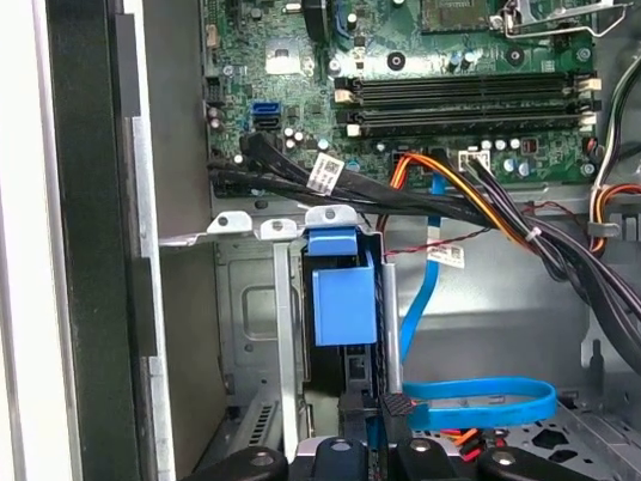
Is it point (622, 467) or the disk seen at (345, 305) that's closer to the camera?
The disk seen at (345, 305).
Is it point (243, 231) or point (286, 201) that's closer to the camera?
Point (243, 231).
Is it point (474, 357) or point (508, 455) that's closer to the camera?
Point (508, 455).
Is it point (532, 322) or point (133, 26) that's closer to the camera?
Point (133, 26).
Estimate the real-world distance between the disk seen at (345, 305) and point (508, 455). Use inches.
Roughly 2.7 inches.
